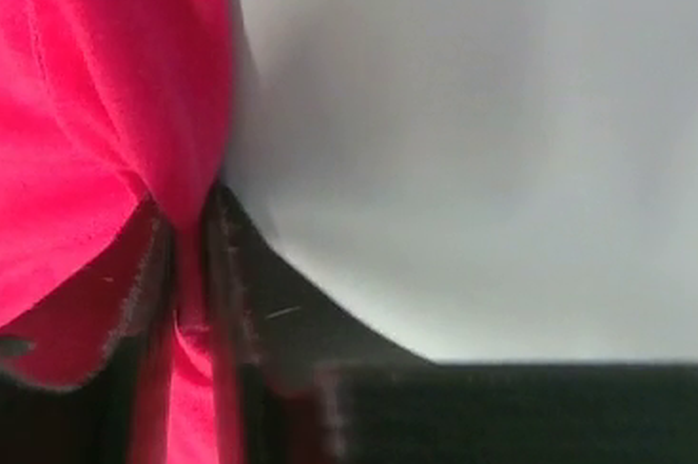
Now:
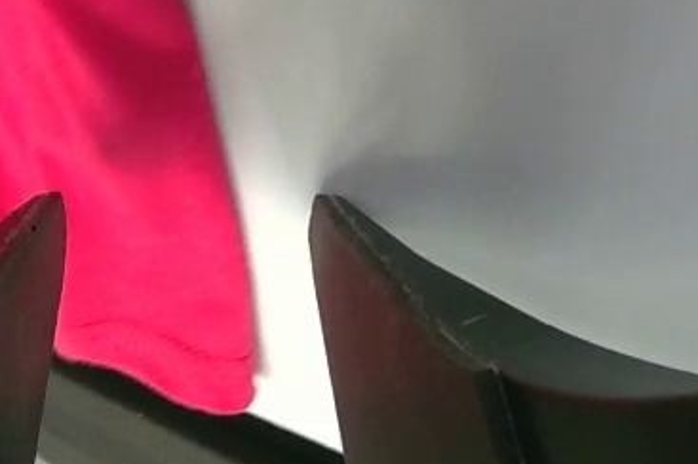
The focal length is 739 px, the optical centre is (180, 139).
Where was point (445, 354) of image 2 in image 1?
on the gripper
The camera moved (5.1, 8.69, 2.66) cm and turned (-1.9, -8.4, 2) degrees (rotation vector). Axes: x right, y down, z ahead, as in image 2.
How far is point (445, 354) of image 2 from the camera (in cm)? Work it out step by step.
Same point in image 1: it moves with the camera, so can't triangulate
Estimated depth ≈ 8.2 cm
